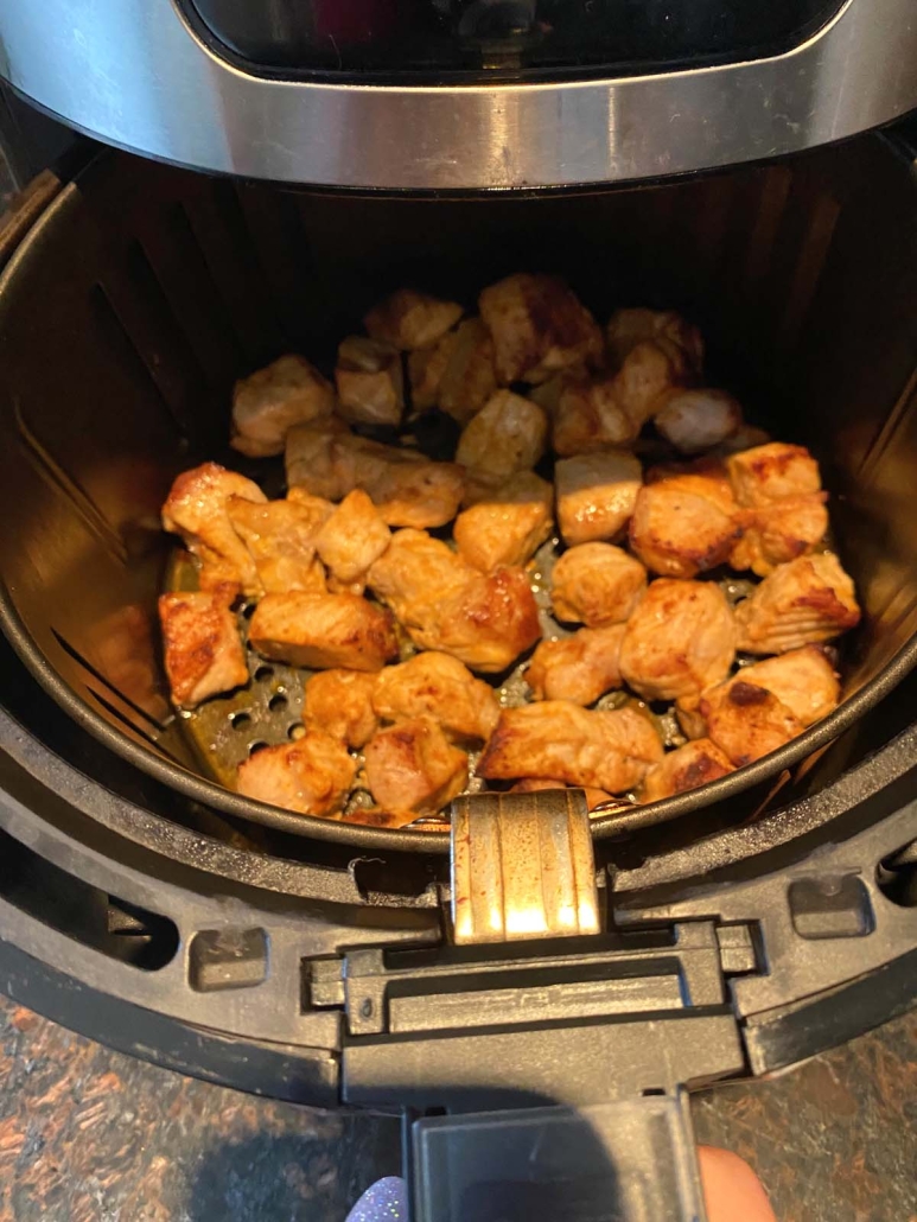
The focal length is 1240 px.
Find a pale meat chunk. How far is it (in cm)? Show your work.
Pixel: (571, 746)
Opposite edges: (488, 744), (662, 746)
Size in the image = √((662 - 488)² + (746 - 744)²) = 174 px
Actual size ≈ 4.5 cm
Depth = focal length × actual size / size in the image = 1240 × 4.5 / 174 = 32.1 cm
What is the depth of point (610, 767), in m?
0.320
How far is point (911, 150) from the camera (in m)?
0.281
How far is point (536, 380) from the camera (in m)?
0.382
